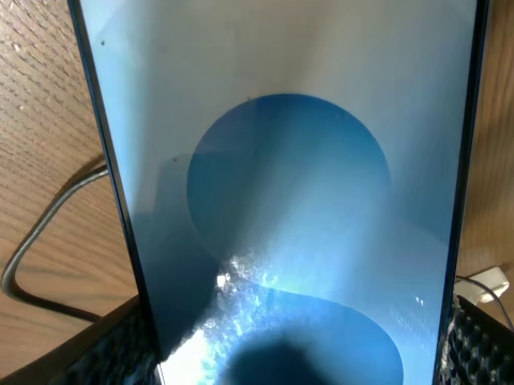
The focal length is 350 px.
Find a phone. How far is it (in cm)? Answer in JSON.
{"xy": [286, 107], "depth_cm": 6.3}
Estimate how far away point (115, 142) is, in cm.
6.6
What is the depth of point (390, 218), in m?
0.07
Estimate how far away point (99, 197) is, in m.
0.18
